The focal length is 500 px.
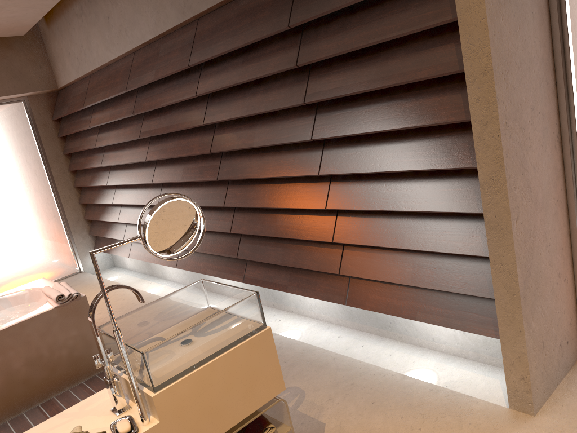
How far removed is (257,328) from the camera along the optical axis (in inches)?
62.0

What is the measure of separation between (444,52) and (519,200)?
0.65 metres

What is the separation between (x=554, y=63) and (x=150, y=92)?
2.84m

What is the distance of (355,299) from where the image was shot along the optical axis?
2.77 m

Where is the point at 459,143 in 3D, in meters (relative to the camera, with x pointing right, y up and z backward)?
(0.70, 0.30, -2.06)

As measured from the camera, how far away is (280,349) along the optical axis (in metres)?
2.90

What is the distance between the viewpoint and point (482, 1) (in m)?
1.60

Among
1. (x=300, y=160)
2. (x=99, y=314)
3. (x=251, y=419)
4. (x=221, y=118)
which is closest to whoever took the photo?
(x=251, y=419)

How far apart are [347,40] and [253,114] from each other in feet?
2.67

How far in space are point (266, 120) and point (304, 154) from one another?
1.18 feet

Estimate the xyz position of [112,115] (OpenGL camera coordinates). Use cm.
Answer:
(-153, 87, -434)

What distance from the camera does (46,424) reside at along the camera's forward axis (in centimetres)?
147

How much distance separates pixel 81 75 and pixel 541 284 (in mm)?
4335

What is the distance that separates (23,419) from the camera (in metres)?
2.75

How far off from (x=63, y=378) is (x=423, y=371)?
6.81 feet

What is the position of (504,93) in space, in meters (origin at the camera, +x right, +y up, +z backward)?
(0.73, 0.42, -1.70)

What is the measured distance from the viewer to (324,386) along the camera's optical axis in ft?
8.01

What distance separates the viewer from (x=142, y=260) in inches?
189

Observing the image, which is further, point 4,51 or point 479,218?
point 4,51

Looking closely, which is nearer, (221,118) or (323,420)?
(323,420)

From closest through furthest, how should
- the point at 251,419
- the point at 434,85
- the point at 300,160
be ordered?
the point at 251,419
the point at 434,85
the point at 300,160

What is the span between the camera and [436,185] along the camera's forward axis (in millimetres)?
2204

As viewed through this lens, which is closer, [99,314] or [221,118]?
[221,118]
